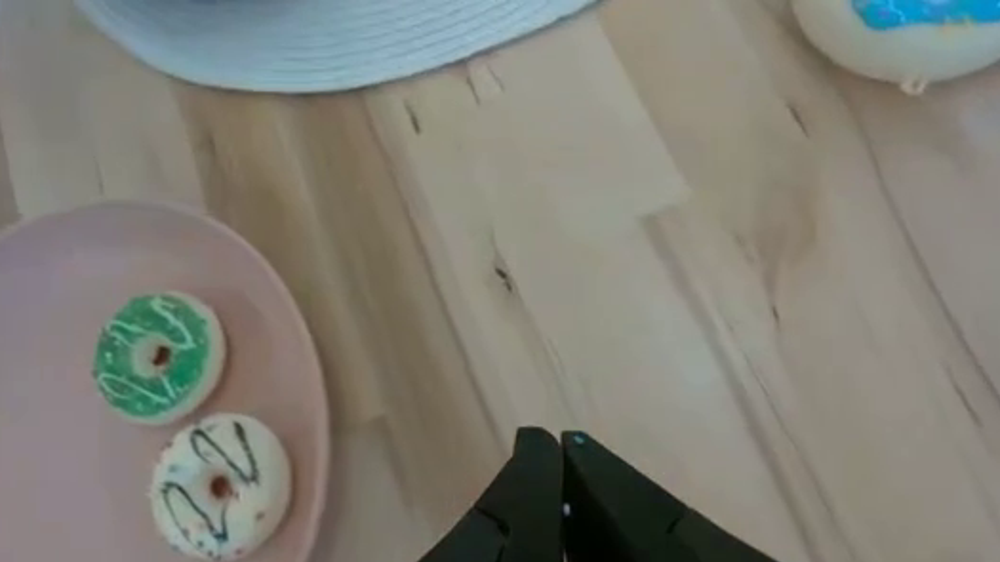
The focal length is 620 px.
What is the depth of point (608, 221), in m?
0.222
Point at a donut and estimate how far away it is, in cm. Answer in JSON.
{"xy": [160, 351], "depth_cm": 22.4}
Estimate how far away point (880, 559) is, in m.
0.185
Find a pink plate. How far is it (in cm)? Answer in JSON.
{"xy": [25, 540], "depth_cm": 23.3}
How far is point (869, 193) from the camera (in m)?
0.206
